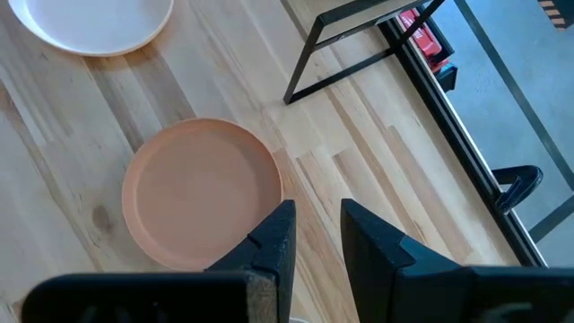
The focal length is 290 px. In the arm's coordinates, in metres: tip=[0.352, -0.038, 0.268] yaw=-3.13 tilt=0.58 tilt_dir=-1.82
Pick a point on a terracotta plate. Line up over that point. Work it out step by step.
Terracotta plate: pixel (202, 194)
Where the gripper would land: (264, 218)
Error right in the picture ≈ -0.081 m
Error up in the picture ≈ 0.030 m
Picture right, in the arm's axes = (cos(yaw), sin(yaw)) = (cos(-3.13), sin(-3.13)) = (-1.000, -0.012)
Picture up, in the arm's axes = (-sin(yaw), cos(yaw)) = (0.012, -1.000)
Move = error right · picture right + error up · picture up = -0.081 · (-1.000, -0.012) + 0.030 · (0.012, -1.000) = (0.081, -0.029) m
New position = tip + move = (0.352, -0.038) + (0.081, -0.029) = (0.433, -0.067) m
Distance to move = √(0.081² + (-0.029)²) = 0.086 m
Already lined up (within 0.02 m)? 0.086 ≥ 0.02, so no
